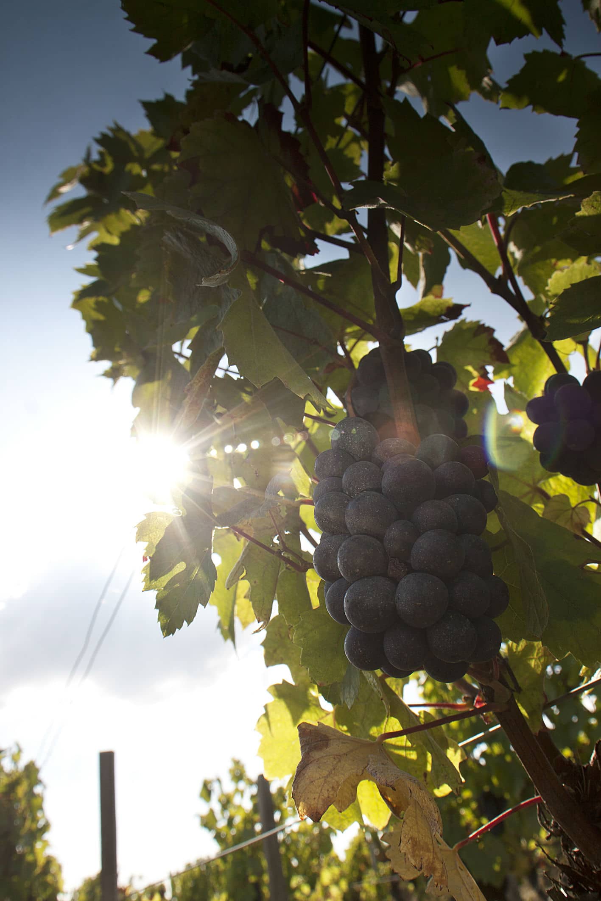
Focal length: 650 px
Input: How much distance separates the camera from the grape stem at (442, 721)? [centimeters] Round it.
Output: Approximately 20cm.
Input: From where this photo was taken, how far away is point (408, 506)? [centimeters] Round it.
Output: 17cm or so.
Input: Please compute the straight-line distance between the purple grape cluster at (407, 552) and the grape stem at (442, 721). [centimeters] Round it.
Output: It comes to 7cm.
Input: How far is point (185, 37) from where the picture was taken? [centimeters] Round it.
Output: Looks like 29cm.
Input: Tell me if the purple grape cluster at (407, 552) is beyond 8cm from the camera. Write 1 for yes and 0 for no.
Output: 1
